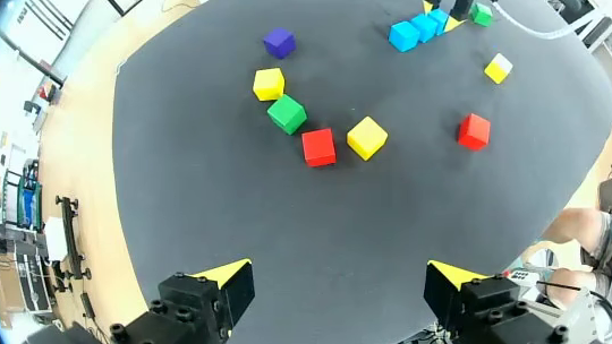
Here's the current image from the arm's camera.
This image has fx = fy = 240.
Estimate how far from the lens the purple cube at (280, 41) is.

about 27.6 centimetres

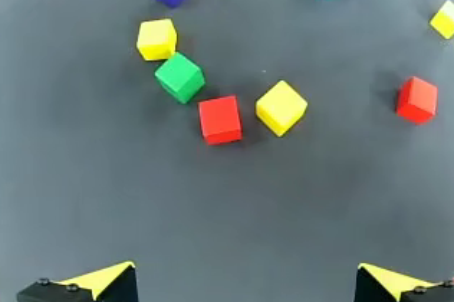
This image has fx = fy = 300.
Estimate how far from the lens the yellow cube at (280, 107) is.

about 24.0 centimetres

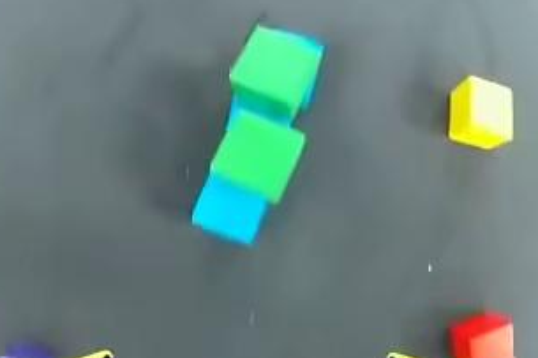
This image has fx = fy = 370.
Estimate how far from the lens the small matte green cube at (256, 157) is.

about 15.1 centimetres

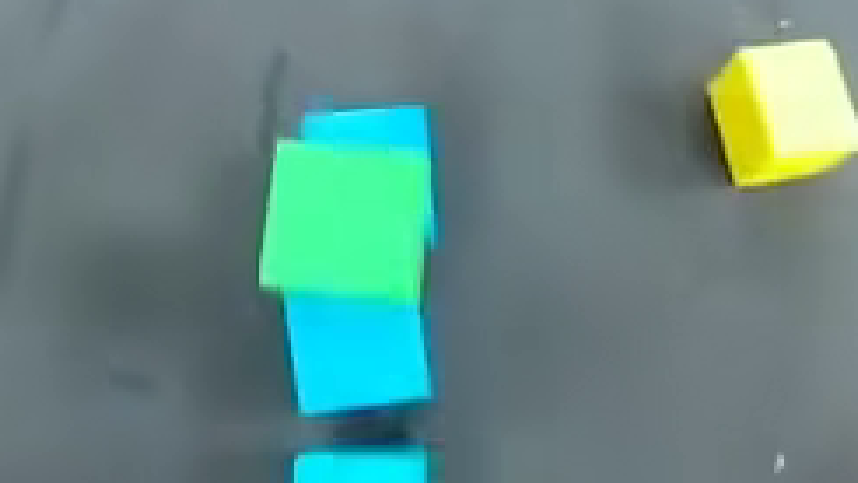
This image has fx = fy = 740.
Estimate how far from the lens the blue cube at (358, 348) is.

about 17.2 centimetres

